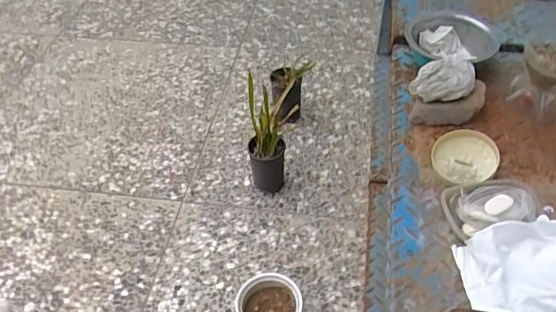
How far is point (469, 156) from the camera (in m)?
0.768
